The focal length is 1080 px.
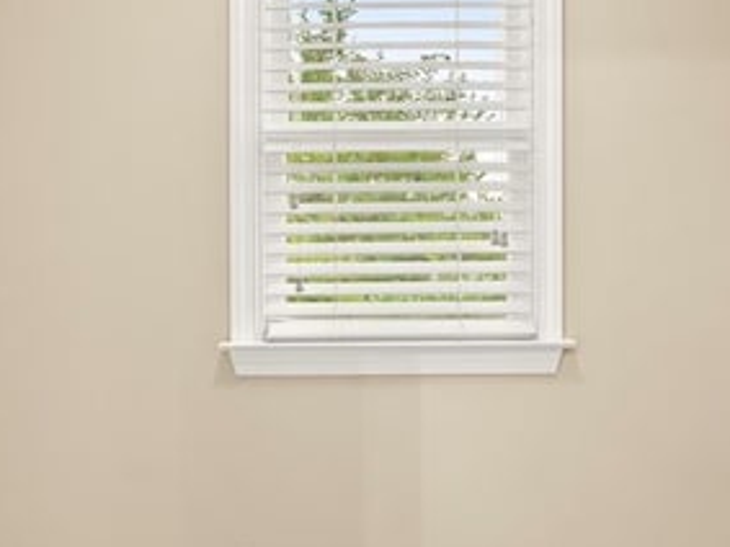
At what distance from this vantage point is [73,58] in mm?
2438

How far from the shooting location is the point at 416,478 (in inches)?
94.3

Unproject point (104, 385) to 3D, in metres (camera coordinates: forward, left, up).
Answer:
(2.41, 0.58, -0.25)

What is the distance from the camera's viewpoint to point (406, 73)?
97.2 inches

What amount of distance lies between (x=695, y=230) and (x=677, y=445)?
48 centimetres

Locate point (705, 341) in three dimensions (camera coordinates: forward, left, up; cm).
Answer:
(239, -76, -15)

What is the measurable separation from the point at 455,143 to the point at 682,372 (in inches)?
28.4

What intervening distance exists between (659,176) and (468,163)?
16.7 inches

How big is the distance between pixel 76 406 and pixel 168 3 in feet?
3.02

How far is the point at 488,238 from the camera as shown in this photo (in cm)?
246

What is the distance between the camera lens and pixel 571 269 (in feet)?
7.90

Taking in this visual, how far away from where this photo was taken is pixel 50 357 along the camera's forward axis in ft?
7.92

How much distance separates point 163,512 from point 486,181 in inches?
40.7

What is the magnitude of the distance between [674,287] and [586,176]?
1.03ft

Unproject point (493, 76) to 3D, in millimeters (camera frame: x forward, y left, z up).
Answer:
(2501, -297, 451)

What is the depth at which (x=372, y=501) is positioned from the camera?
240 cm

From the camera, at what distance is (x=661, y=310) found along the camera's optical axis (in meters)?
2.39

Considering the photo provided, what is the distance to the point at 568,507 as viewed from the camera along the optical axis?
2.38 meters
